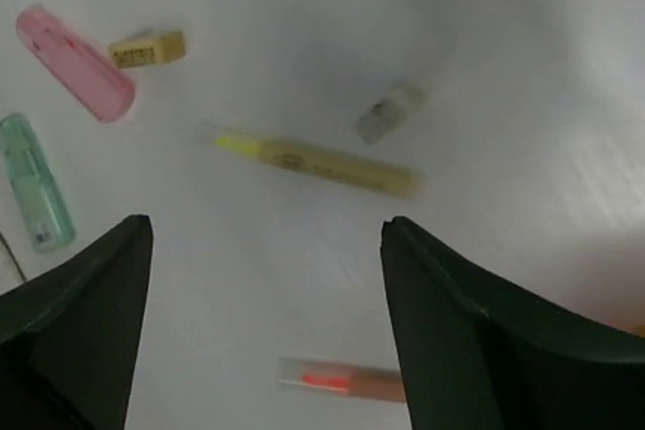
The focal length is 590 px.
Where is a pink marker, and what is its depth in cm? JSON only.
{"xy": [89, 74], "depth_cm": 32.2}
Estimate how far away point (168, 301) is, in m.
0.338
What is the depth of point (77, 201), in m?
0.352
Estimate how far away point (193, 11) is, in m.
0.304
